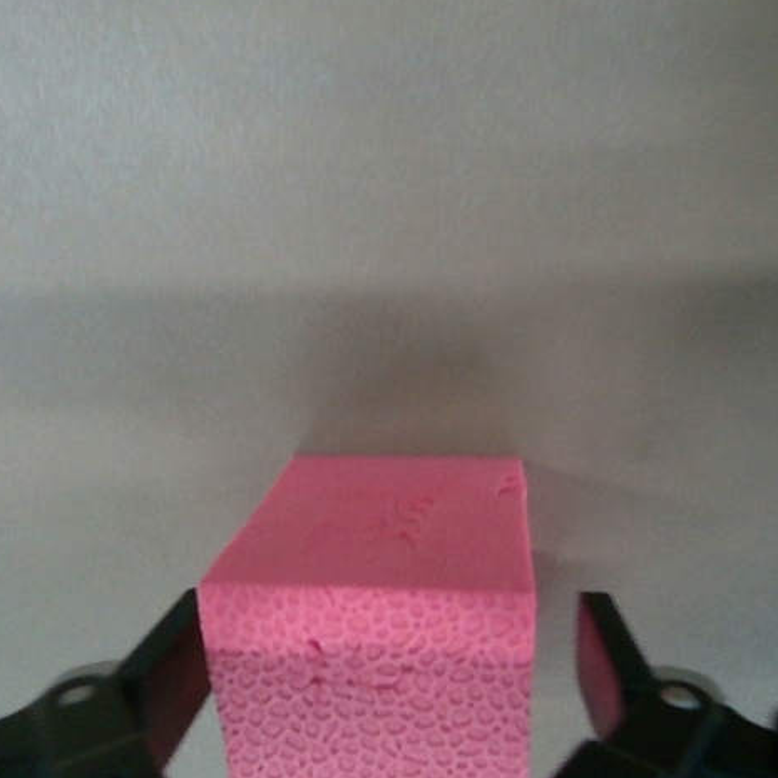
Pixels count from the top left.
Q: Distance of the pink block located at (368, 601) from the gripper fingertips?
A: approx. 0.06 m
